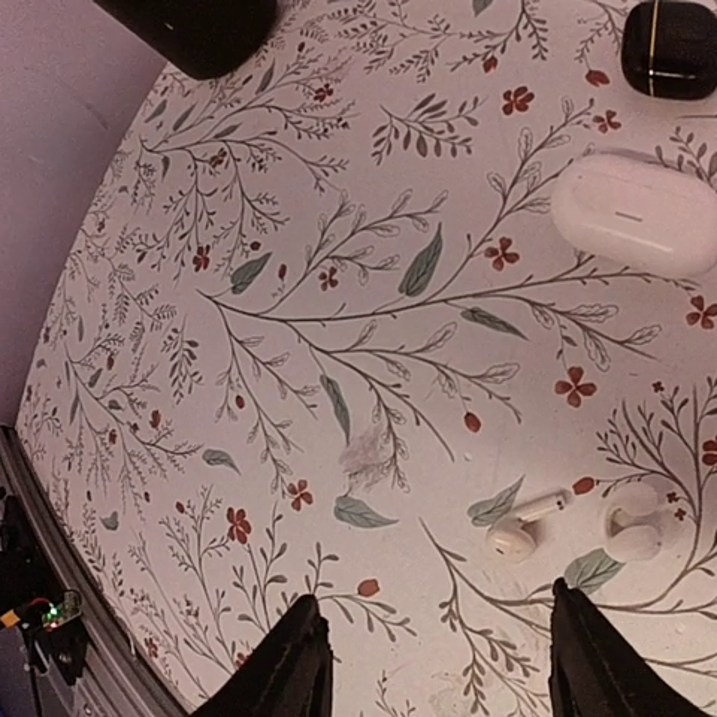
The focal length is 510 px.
Assuming identical actual sizes, which would cover fewer pixels: the earbud at pixel <508, 537> or the black vase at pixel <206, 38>? Return JSON.
=> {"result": "the black vase"}
Trading the positions of the black vase and the earbud at pixel <508, 537>, which of them, the earbud at pixel <508, 537> or the black vase, moves to the left? Return JSON.
=> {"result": "the earbud"}
Suppose a robot drags the black vase a little to the right. Relative to the image, is that toward the centre or away from the centre? Return JSON.
=> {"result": "toward the centre"}
Reading the picture downward from its upper edge, which comes last, the earbud at pixel <508, 537> or the black vase? Return JSON.
=> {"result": "the earbud"}
Suppose the photo is turned upside down. Does the black vase end up nearer the bottom than the earbud at pixel <508, 537>? Return JSON.
=> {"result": "yes"}
